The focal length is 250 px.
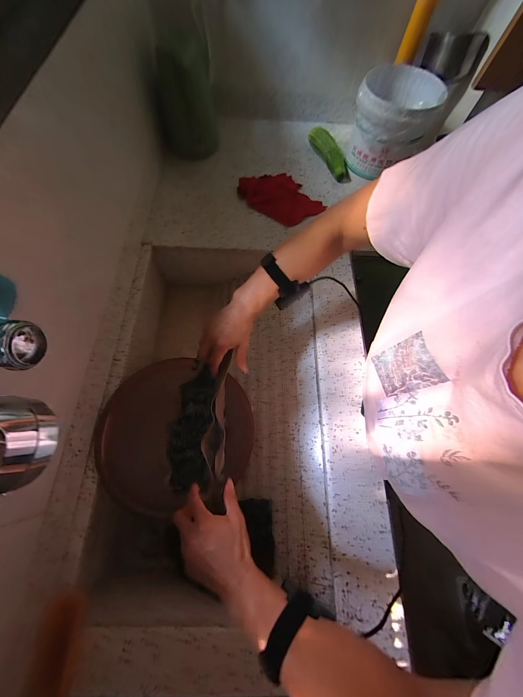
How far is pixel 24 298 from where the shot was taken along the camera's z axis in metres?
0.374

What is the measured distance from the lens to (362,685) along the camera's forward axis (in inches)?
8.36

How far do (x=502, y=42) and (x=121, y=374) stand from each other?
1126mm

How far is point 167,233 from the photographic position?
0.671 metres

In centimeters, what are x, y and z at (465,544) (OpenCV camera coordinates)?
(17.9, 17.2, 21.9)

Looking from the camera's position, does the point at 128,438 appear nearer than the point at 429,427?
No

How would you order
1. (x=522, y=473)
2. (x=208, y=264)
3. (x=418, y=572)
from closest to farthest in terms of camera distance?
(x=522, y=473) → (x=208, y=264) → (x=418, y=572)

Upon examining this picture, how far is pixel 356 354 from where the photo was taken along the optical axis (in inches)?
22.54

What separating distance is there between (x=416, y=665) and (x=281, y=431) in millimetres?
1093

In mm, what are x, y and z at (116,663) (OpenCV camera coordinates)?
(-218, 474, 374)

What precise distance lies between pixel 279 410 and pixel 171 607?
0.400 m

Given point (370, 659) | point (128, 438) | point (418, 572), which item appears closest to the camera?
point (370, 659)

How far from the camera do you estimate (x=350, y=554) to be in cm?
43.4

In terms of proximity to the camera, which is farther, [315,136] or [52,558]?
[315,136]

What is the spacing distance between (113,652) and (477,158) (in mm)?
745

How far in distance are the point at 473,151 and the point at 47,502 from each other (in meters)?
0.663

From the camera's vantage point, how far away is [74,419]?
1.430ft

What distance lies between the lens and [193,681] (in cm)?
37.1

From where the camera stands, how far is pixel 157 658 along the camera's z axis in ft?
1.239

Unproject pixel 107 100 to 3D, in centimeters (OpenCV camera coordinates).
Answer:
(-36.6, -58.8, 58.8)

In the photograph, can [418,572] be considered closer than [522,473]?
No

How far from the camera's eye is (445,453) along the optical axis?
233 mm

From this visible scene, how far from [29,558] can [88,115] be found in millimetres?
940
